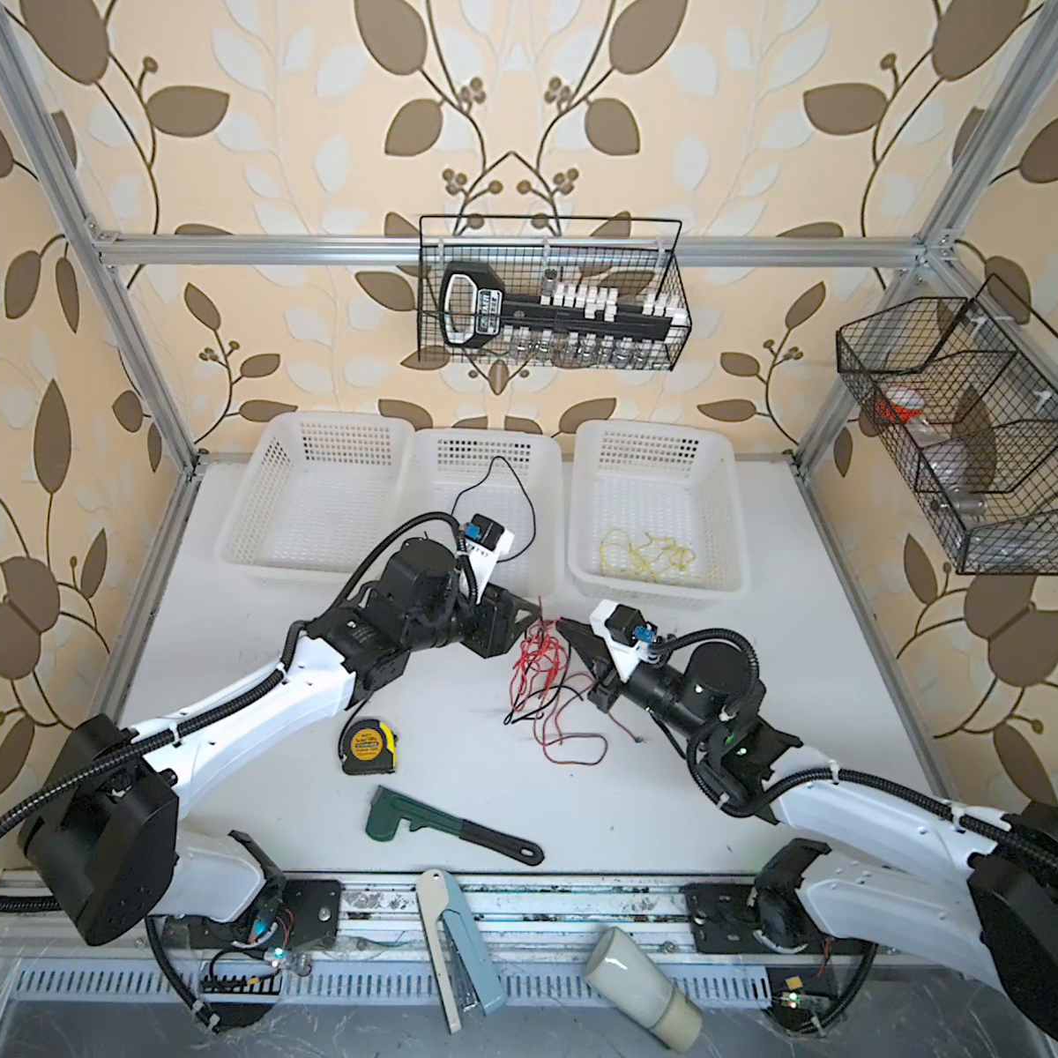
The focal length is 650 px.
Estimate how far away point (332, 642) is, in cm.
58.3
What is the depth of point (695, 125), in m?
0.820
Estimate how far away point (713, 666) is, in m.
0.621
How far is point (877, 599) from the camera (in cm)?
106.8
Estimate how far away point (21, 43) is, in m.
0.762
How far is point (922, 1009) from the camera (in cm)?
69.7
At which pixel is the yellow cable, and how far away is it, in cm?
(659, 559), 105.8 cm
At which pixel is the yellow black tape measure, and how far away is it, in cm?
(371, 747), 85.2 cm
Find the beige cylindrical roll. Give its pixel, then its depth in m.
(614, 968), 0.672 m
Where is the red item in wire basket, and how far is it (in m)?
(905, 413), 0.824 m
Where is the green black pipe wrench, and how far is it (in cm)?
(390, 808), 81.9 cm
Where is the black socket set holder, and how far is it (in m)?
(476, 306), 0.853 m
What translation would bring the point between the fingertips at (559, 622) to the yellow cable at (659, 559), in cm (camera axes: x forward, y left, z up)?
28.6, -20.8, 5.9
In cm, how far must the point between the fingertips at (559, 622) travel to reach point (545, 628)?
1.8
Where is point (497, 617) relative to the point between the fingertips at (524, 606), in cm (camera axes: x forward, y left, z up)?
-10.4, 3.9, 0.1
